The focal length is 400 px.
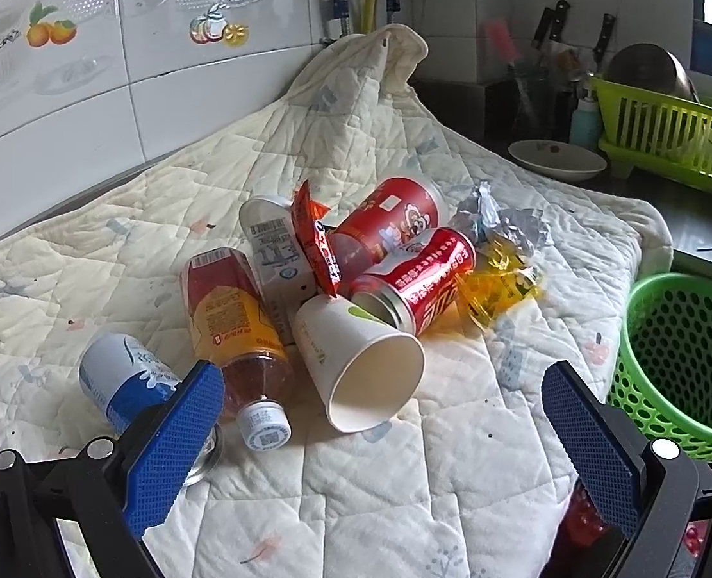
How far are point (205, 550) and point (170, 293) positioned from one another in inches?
11.13

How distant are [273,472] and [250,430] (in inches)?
1.57

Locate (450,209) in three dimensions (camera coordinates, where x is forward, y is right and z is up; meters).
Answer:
(0.504, 0.125, 0.104)

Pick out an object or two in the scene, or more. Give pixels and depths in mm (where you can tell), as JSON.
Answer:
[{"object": "white paper cup", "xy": [361, 365]}, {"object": "bottle", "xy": [233, 327], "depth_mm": 255}, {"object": "red can", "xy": [419, 282], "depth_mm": 291}, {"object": "blue-and-white can", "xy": [124, 384], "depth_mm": 212}]

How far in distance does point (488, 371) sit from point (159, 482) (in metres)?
0.256

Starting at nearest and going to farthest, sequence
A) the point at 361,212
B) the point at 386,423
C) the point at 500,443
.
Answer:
the point at 500,443
the point at 386,423
the point at 361,212

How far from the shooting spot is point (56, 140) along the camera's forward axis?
1.103 ft

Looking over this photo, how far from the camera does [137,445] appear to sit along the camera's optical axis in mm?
72

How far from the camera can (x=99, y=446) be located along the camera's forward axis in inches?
2.68

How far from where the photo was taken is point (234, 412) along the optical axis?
0.238m

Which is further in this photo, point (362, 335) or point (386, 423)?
point (386, 423)

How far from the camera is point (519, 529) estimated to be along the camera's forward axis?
185 mm

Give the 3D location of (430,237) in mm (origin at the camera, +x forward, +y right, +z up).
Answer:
(329, 63, 43)

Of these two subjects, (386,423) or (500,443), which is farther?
(386,423)

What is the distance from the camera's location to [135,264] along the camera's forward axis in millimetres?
428

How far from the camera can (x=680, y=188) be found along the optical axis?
540mm

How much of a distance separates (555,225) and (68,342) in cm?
58.1

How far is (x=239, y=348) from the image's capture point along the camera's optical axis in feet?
0.789
